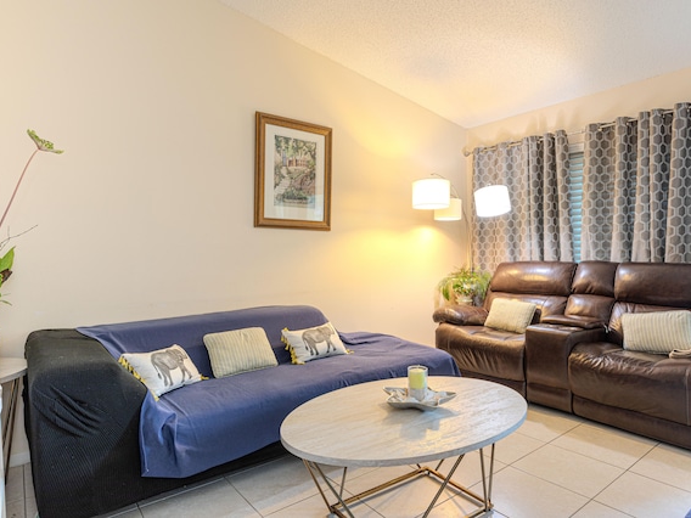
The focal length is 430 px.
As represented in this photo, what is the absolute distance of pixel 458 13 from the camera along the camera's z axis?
9.49 ft

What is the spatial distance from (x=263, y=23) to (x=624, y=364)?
11.4 feet

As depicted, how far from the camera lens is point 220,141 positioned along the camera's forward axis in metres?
3.15

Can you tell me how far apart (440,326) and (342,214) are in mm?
1323

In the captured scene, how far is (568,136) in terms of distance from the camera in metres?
3.92

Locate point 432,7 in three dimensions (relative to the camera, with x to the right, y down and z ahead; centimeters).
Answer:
(59, -169, 286)

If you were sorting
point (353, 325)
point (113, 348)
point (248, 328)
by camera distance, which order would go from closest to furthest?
point (113, 348) < point (248, 328) < point (353, 325)

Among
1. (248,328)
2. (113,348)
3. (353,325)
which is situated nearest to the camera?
(113,348)

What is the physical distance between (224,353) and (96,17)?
220 centimetres

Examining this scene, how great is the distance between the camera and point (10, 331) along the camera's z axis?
2.45m

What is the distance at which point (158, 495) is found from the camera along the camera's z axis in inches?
82.9

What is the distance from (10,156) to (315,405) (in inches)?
86.0

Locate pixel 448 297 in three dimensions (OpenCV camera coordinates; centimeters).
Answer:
(108, 40, 445)

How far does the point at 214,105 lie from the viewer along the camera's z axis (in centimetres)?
311

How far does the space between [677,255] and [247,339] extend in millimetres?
3205

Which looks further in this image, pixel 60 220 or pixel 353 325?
pixel 353 325

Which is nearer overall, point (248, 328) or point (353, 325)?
point (248, 328)

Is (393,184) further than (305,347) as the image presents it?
Yes

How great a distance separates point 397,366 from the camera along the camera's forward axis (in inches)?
108

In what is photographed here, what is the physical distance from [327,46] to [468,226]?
2414 millimetres

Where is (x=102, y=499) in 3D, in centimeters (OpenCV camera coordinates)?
(-103, 103, 187)

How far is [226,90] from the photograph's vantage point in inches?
124

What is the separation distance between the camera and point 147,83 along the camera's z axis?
9.37 feet
